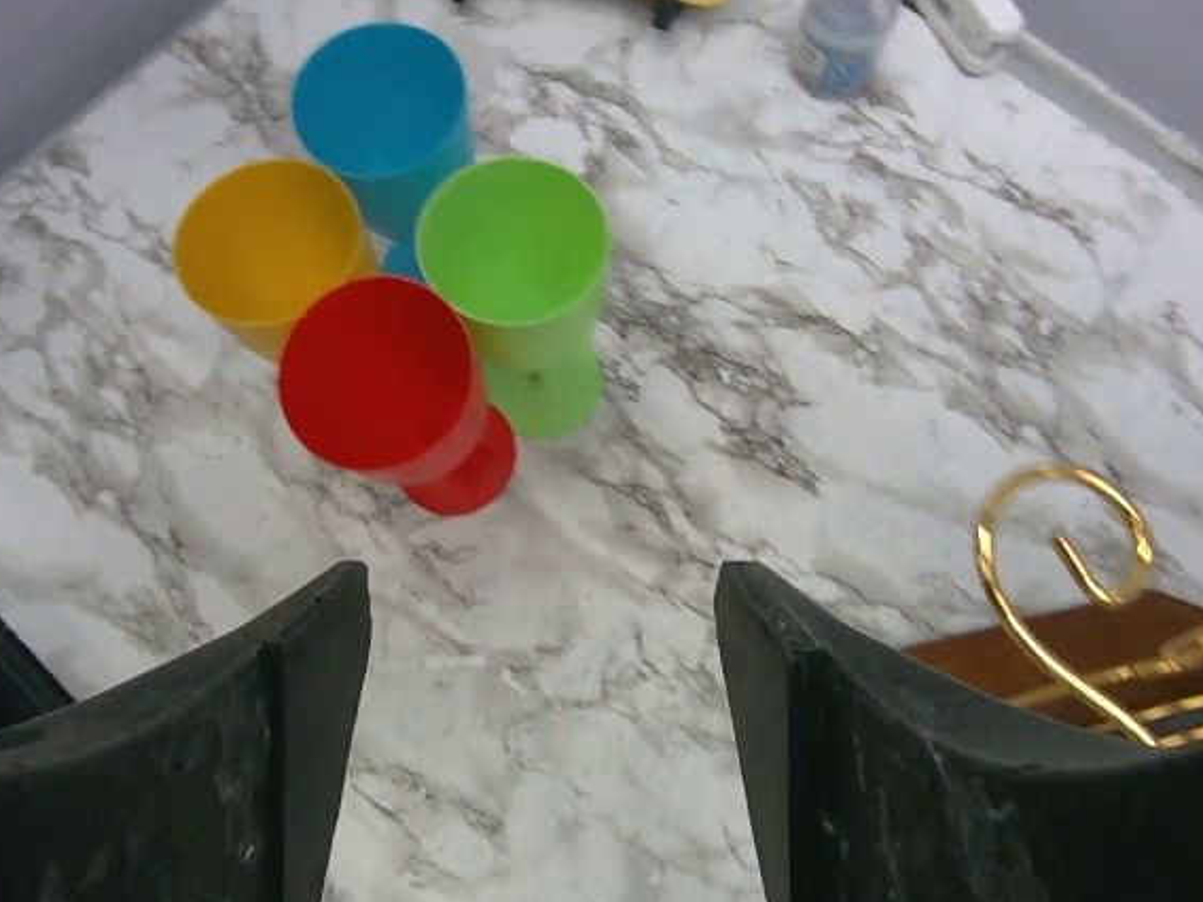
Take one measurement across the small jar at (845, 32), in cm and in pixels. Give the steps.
Real size ≈ 5.6 cm
Edge pixels: (803, 13), (881, 49)
Apparent size = √((881 - 803)² + (49 - 13)²) = 86 px
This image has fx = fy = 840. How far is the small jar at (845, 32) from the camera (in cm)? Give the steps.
Distance from the camera = focal length × real size / apparent size = 840 × 5.6 / 86 = 54.7 cm
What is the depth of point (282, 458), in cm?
50.8
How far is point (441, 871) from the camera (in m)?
0.445
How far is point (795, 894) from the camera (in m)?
0.102
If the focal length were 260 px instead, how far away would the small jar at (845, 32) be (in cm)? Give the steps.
Distance from the camera = focal length × real size / apparent size = 260 × 5.6 / 86 = 16.9 cm
